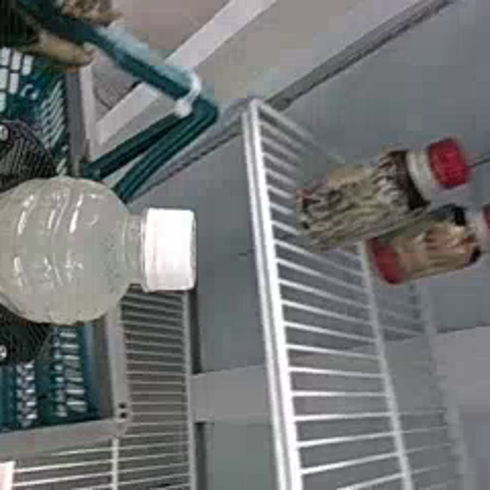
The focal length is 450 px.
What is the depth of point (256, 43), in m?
0.368
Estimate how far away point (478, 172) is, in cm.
56.6
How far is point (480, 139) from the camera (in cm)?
50.0
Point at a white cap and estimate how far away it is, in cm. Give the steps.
Location: (170, 223)
Edges: (169, 211), (169, 288)
Apparent size = 288 - 211 = 77 px
Real size ≈ 2.7 cm
Distance from the camera = focal length * real size / apparent size = 450 * 2.7 / 77 = 15.8 cm
